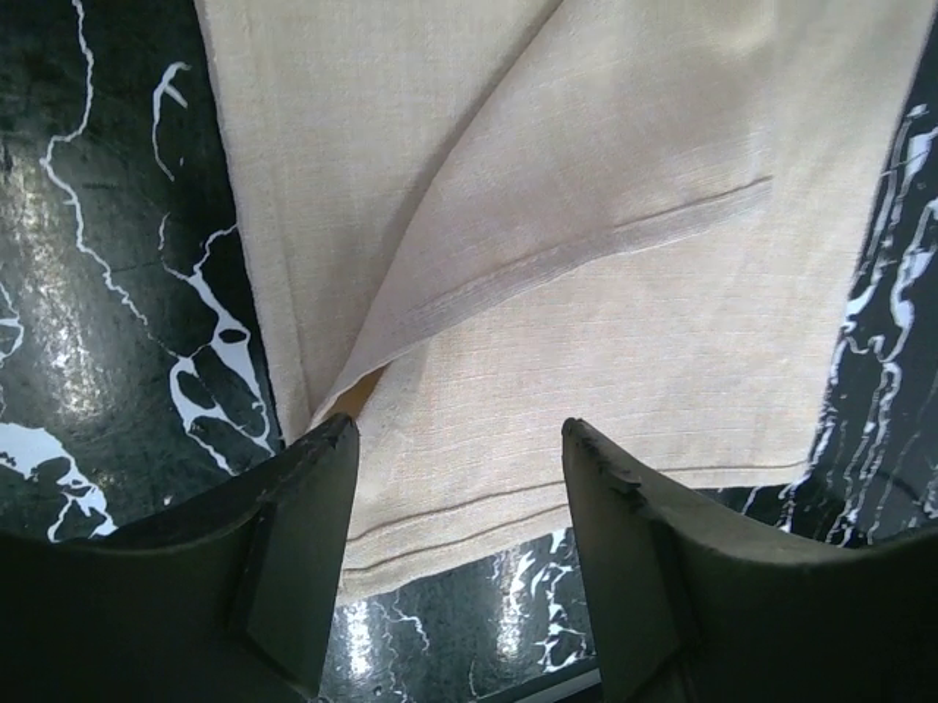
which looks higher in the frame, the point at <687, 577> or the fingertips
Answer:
The fingertips
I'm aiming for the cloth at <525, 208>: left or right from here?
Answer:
Right
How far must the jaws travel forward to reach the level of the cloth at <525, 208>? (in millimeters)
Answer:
59 millimeters
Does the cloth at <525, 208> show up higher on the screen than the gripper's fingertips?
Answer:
Yes
